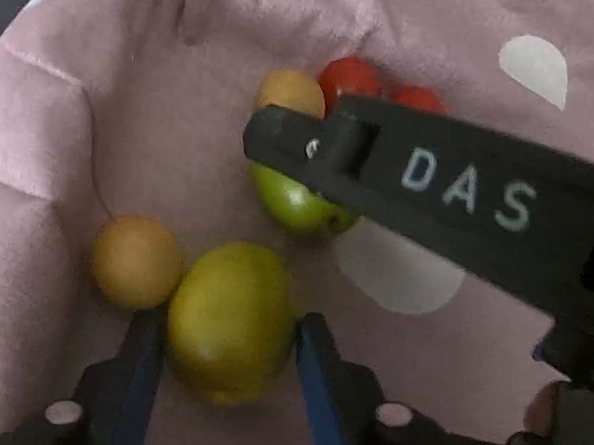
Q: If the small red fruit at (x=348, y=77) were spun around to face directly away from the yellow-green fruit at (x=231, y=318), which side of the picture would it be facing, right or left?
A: Right
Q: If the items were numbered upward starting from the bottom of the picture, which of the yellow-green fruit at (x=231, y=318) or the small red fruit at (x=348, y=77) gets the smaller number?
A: The yellow-green fruit
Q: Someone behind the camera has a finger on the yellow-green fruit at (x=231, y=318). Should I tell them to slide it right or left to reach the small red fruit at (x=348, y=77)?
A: Right
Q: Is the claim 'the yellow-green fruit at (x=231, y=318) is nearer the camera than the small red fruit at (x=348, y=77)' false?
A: No
